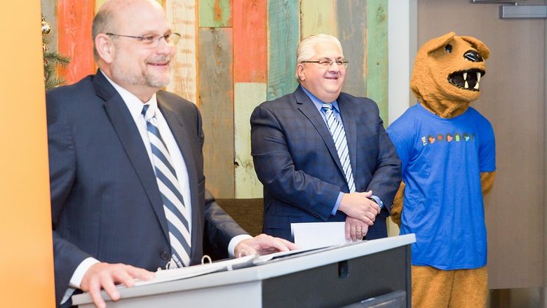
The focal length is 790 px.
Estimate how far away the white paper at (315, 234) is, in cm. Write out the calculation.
Edge pixels: (292, 236), (345, 234)
Physical size ~ 20.8 cm
Apparent size = sqrt((345 - 292)**2 + (236 - 234)**2) = 53 px
Depth = focal length * physical size / apparent size = 790 * 20.8 / 53 = 310.0 cm
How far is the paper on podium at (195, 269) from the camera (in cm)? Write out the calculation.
Edge pixels: (137, 281), (254, 261)
Physical size ~ 21.0 cm
Apparent size = sqrt((254 - 137)**2 + (281 - 261)**2) = 119 px
Depth = focal length * physical size / apparent size = 790 * 21.0 / 119 = 139.4 cm
